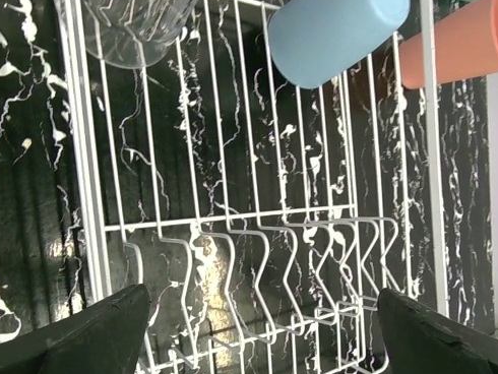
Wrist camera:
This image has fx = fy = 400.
* **the blue cup seen at (321,35) along-axis offset from the fingertips (inches):** 9.8
* **the blue cup seen at (321,35) left or right of hand:** right
